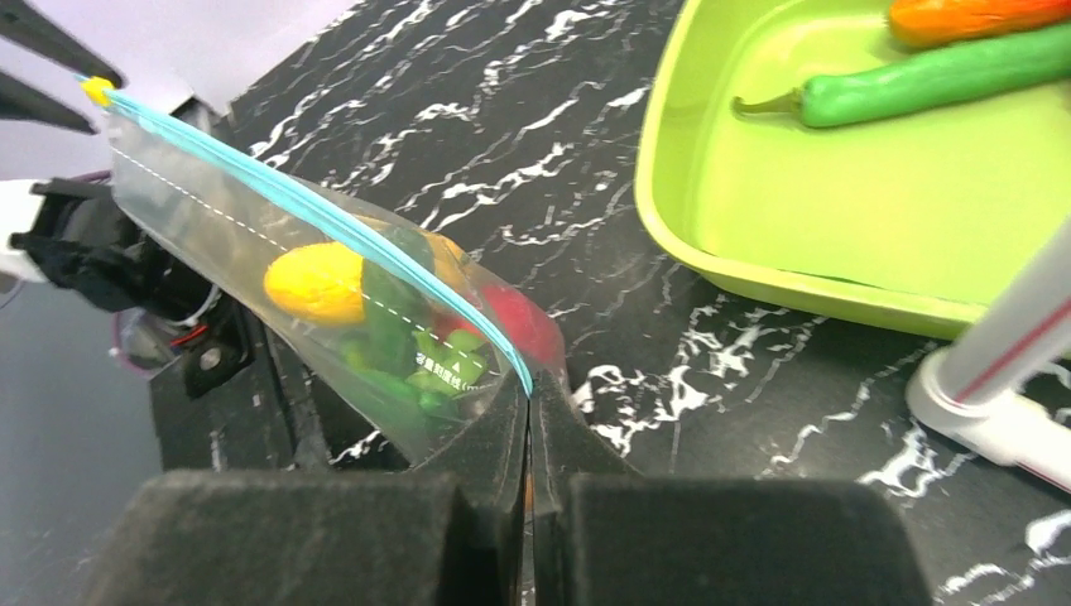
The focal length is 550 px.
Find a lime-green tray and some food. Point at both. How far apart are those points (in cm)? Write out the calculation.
Lime-green tray: pixel (872, 224), depth ≈ 33.1 cm
Food: pixel (983, 68), depth ≈ 32.1 cm
Offset in the image plane ≈ 10.9 cm
Depth offset = 33.1 − 32.1 = 1.0 cm
Distance = √(offset in the image plane² + depth offset²) = √(10.9² + 1.0²) = 10.9 cm
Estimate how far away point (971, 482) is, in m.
0.267
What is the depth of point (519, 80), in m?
0.496
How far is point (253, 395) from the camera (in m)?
0.463
